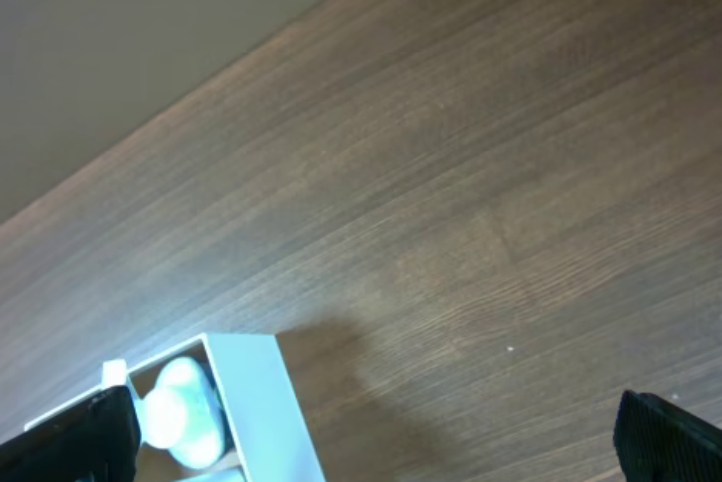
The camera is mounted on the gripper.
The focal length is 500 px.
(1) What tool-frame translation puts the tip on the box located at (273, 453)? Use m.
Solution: left by 0.088, down by 0.233, forward by 0.194
